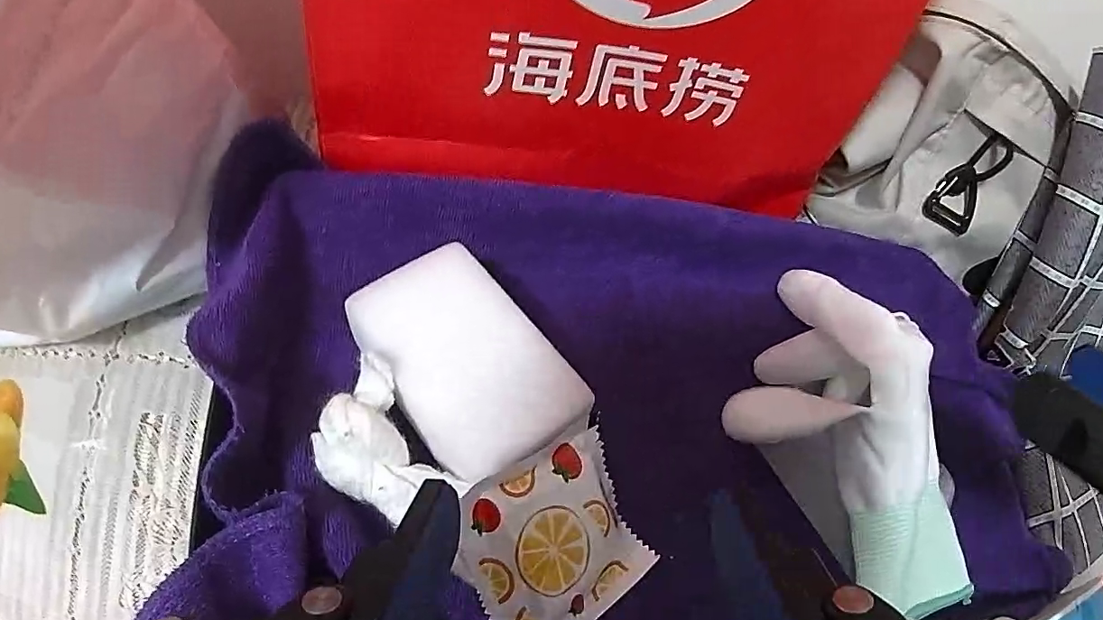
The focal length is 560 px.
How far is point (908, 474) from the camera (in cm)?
18.9
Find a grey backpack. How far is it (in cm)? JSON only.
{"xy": [957, 130], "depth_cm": 23.1}
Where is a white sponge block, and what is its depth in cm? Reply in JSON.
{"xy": [468, 356], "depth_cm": 17.5}
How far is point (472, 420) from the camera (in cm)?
16.5
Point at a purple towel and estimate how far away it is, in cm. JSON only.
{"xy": [642, 301], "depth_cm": 24.2}
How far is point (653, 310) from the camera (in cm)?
24.1
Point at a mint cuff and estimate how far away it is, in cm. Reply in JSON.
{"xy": [911, 558], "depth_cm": 18.4}
